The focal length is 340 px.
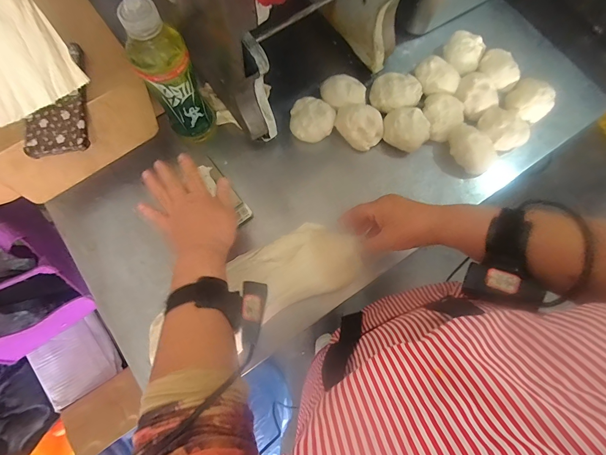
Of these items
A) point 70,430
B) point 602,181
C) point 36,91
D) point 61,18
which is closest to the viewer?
point 36,91

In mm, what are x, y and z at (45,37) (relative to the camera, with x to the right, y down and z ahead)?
(-235, -173, 308)

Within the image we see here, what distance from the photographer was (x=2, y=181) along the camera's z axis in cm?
46.0

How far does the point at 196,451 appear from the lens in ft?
0.84

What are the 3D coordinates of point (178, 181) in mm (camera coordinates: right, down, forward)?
(-162, -60, 442)

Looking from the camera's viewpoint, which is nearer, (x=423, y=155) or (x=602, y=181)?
(x=423, y=155)

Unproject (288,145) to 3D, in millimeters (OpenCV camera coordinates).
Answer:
(-25, -140, 578)

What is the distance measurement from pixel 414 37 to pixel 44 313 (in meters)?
0.88

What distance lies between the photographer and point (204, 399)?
285 mm

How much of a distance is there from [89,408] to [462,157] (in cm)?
77.7

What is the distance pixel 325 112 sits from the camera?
1.786 feet

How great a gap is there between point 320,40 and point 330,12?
0.08 m

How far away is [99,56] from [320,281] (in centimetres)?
45.9

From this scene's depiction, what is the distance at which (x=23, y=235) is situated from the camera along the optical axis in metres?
0.53

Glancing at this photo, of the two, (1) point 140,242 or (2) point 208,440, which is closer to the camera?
(2) point 208,440

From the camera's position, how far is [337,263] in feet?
1.55

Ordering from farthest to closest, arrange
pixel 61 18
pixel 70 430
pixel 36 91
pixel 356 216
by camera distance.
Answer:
1. pixel 70 430
2. pixel 61 18
3. pixel 356 216
4. pixel 36 91

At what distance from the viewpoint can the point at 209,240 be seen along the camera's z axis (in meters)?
0.38

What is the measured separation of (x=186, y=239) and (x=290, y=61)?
0.53 meters

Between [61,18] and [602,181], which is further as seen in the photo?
[602,181]

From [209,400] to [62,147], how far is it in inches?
15.16

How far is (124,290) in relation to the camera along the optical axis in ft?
1.66

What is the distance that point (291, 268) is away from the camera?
1.542 ft
